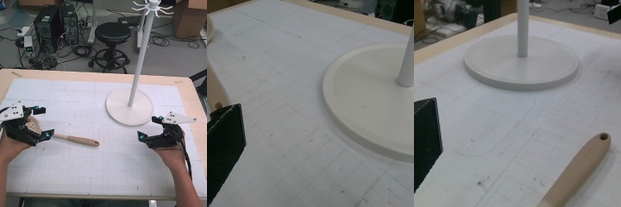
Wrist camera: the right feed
1. Which of these two is further from the camera: the handle @ <572, 177>, the spot at <497, 74>?
I'd go with the spot at <497, 74>.
2. Of the two, the spot at <548, 188> and the spot at <563, 124>, which one is farther back?
The spot at <563, 124> is the more distant one.
3. camera distance: the spot at <476, 101> less than the spot at <506, 197>? Yes or no?
no
4. I'm checking: the spot at <586, 176> further than 20 inches from the camera? Yes or no?
no
